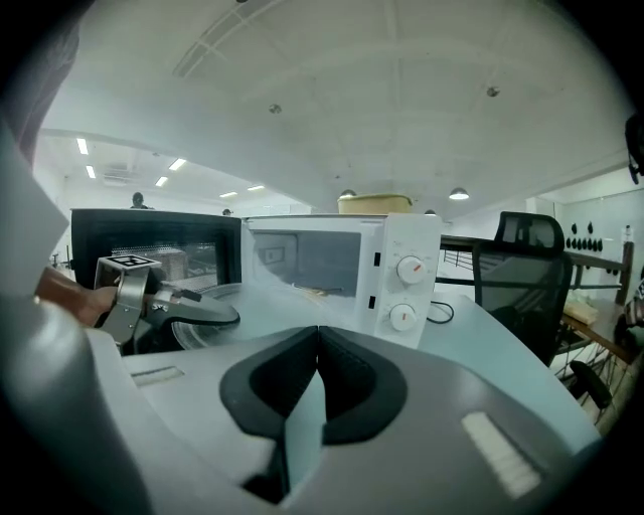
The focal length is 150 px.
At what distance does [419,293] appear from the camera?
0.216 m

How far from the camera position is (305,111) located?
7.180 feet

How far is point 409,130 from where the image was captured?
2351 mm

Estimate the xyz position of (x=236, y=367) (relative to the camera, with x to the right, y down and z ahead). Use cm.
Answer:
(-3.6, 5.0, 5.2)

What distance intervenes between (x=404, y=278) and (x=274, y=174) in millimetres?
3974

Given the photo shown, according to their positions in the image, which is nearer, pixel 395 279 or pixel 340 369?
pixel 340 369

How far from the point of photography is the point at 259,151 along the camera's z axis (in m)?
2.702

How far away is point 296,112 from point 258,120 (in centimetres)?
70.2

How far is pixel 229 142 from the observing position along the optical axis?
2203 mm

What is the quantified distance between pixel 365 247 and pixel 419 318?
155 millimetres

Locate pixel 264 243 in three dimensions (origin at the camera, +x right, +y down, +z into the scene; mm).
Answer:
(-176, -27, 473)

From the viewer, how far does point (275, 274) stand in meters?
0.531

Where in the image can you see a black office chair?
[523,272]

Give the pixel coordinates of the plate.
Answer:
[190,333]

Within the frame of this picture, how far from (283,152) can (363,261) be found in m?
3.655

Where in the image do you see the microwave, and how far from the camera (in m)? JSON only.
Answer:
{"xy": [403, 272], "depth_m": 0.212}

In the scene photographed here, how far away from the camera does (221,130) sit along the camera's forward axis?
1.931m

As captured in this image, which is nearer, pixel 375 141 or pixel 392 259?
pixel 392 259

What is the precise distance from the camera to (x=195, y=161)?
2098 mm

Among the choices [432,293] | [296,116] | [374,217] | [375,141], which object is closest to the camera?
[432,293]
